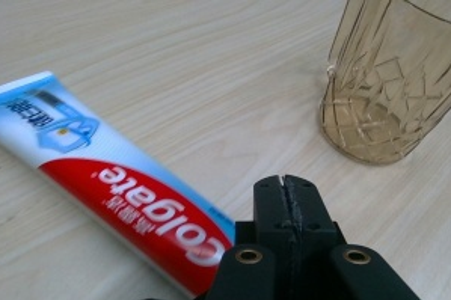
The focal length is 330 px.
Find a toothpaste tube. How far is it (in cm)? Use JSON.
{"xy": [32, 116], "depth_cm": 17.4}
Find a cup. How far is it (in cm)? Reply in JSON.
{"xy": [417, 48], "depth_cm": 15.3}
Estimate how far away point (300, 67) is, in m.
0.27
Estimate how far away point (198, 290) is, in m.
0.13
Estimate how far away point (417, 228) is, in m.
0.20
